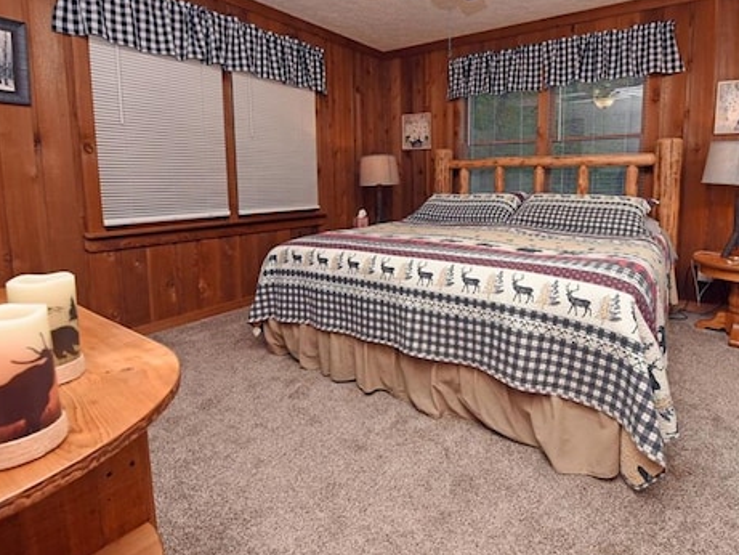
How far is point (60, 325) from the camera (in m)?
0.713
